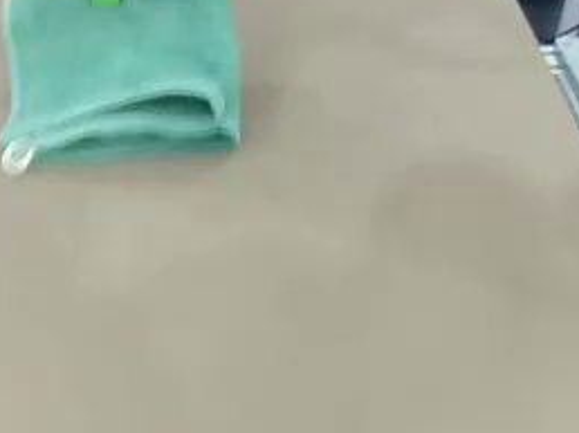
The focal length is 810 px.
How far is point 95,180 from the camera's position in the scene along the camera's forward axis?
0.587m

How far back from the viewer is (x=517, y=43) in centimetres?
74.1

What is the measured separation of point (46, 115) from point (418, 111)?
0.294 meters

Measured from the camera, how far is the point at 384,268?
1.754ft

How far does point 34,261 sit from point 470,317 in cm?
28.9

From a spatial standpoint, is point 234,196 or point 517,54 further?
point 517,54

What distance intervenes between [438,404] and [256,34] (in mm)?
403

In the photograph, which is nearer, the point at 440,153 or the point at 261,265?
the point at 261,265

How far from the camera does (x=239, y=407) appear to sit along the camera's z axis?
0.455m

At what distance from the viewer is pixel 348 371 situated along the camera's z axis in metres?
0.475

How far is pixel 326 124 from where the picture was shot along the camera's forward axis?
64.1 centimetres

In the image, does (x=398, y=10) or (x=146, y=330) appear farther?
(x=398, y=10)

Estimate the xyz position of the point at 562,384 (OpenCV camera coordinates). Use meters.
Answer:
(0.168, 0.099, 0.473)

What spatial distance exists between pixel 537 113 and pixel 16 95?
0.423 m

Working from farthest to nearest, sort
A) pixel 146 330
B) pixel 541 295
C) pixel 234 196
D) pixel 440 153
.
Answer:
pixel 440 153 > pixel 234 196 > pixel 541 295 > pixel 146 330

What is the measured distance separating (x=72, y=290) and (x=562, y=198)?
1.178 ft

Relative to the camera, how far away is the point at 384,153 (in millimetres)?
617

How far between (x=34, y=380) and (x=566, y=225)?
38.1cm

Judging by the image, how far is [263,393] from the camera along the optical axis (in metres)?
0.463

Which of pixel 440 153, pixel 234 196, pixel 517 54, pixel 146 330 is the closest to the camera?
pixel 146 330

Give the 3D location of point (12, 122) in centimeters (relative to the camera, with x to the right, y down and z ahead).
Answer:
(-21.0, -7.5, 59.7)

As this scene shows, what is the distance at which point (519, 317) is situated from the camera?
51.0cm

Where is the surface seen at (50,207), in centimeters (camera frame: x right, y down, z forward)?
(-17.0, -0.8, 56.6)
